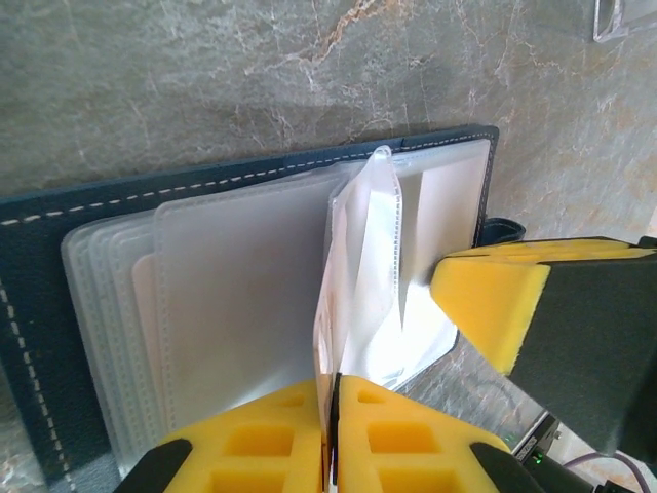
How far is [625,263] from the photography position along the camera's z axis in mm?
106

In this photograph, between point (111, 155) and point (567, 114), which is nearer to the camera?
point (111, 155)

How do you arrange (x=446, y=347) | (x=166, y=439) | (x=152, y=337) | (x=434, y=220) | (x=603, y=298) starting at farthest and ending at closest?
(x=446, y=347) > (x=434, y=220) > (x=603, y=298) > (x=152, y=337) > (x=166, y=439)

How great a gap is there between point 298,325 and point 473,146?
0.093 metres

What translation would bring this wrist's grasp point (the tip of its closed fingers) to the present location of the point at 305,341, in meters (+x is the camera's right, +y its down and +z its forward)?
(-0.006, -0.007, 0.025)

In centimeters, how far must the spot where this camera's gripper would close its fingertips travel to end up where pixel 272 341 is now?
2.3

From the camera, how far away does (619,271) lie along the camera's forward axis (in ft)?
0.349

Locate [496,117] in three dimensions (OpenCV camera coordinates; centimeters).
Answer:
(6.8, -5.1, 15.7)

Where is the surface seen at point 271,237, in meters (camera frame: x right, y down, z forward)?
(-0.013, -0.002, 0.097)

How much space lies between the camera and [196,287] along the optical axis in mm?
88

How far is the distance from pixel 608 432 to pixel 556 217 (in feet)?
0.550

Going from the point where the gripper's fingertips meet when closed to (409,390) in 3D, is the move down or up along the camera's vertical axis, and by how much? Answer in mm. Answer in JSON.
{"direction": "down", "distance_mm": 32}

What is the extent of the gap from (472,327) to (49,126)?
121 millimetres

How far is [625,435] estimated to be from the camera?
115 mm

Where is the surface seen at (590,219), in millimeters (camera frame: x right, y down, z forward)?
(207, -22, 310)

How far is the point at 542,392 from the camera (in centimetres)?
11.7

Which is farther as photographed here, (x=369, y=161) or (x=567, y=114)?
(x=567, y=114)

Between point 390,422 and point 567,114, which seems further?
point 567,114

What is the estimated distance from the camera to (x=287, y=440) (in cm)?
6.9

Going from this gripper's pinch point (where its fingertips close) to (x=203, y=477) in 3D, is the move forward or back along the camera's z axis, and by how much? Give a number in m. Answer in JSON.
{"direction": "back", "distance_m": 0.039}

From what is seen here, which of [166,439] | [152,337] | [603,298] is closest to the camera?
[166,439]

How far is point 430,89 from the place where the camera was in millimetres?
124

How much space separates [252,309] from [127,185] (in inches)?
1.67

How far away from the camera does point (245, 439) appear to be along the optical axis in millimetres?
70

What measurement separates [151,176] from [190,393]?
5.3cm

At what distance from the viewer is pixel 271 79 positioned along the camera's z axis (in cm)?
8.6

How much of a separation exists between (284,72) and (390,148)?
42 mm
